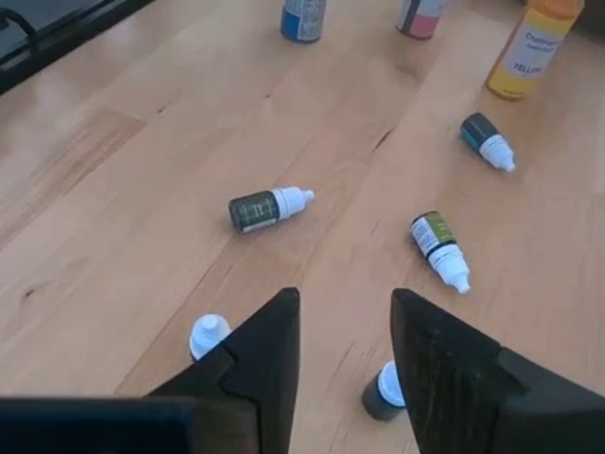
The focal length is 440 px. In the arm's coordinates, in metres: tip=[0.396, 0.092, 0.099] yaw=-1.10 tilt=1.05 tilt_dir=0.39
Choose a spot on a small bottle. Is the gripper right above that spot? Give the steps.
Small bottle: pixel (431, 232)
Spot straight below the gripper: (291, 441)
Gap right in the picture ≈ 0.073 m
Gap up in the picture ≈ 0.105 m
Picture right, in the arm's axes = (cos(yaw), sin(yaw)) = (cos(-1.10), sin(-1.10)) = (0.454, -0.891)
Picture up, in the arm's axes = (-sin(yaw), cos(yaw)) = (0.891, 0.454)
Move = gap right · picture right + gap up · picture up = 0.073 · (0.454, -0.891) + 0.105 · (0.891, 0.454) = (0.127, -0.017) m
Goal = tip + move = (0.396, 0.092) + (0.127, -0.017) = (0.523, 0.075) m
Length of the move = √(0.127² + (-0.017)²) = 0.128 m
Lined up (within 0.02 m)? 0.128 ≥ 0.02, so no
